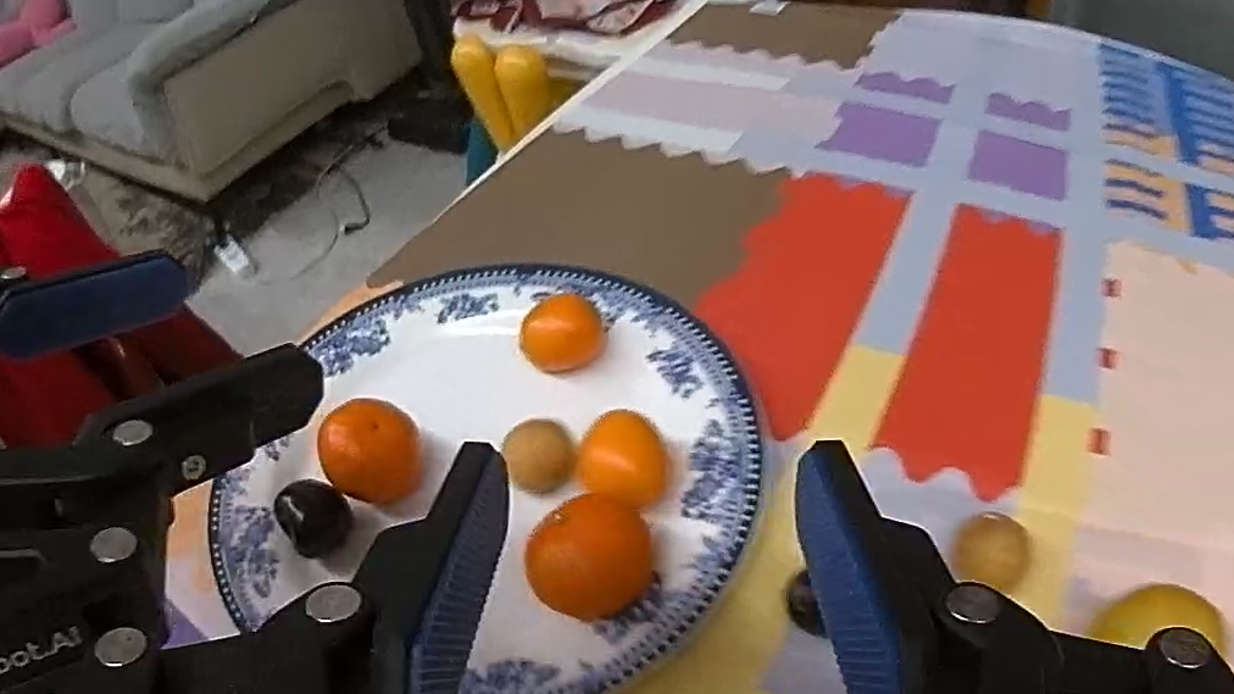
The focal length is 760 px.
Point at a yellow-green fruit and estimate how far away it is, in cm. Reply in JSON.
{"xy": [1130, 621], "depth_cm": 16.2}
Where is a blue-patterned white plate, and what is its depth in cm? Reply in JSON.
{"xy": [433, 345], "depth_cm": 32.9}
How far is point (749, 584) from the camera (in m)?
0.23
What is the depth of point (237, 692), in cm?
6.3
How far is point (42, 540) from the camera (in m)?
0.07
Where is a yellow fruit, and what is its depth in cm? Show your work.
Position in the image: (534, 450)
Endpoints: (528, 420), (549, 490)
Span in pixels = sqrt((549 - 528)^2 + (490 - 420)^2) = 73 px
Actual span: about 2.6 cm
Distance from the camera = focal length * actual span / span in pixels = 760 * 2.6 / 73 = 27.1 cm
